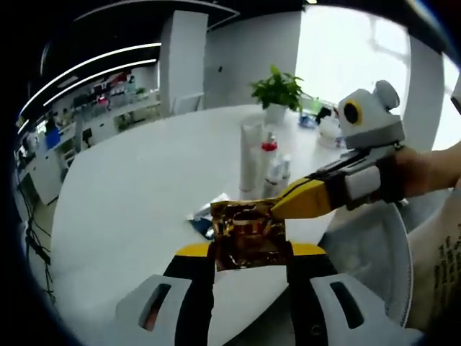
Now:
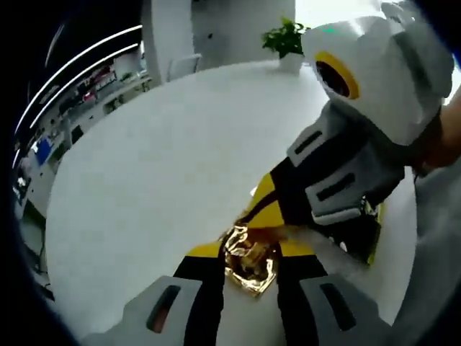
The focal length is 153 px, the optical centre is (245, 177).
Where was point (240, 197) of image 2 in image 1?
[182, 216]
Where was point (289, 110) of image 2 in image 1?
[239, 166]
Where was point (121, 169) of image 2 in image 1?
[127, 188]
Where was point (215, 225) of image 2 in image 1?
[167, 227]
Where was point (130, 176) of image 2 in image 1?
[132, 194]
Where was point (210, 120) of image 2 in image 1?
[185, 168]
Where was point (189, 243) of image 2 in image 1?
[154, 232]
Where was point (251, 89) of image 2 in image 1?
[224, 143]
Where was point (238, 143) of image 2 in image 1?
[194, 187]
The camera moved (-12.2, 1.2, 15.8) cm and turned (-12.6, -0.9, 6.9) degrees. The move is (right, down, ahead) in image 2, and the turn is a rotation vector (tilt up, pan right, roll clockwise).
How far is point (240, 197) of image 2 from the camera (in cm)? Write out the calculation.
In image 1: (182, 216)
Lens distortion: too large to triangulate
Estimated depth ≈ 16.9 cm
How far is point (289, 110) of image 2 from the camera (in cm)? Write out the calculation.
In image 1: (239, 166)
Lens distortion: too large to triangulate
Estimated depth ≈ 31.4 cm
